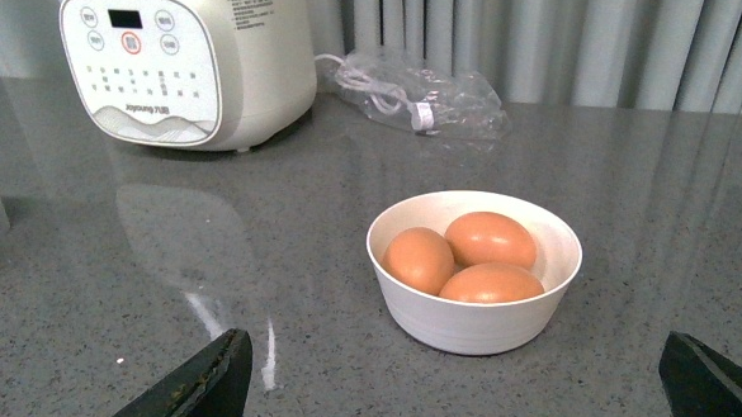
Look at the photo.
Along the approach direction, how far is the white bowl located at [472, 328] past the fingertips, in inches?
The white bowl located at [472, 328]: 4.6 inches.
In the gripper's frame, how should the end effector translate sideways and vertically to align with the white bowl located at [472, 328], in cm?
You'd move 2.4 centimeters to the right and 9.6 centimeters down.
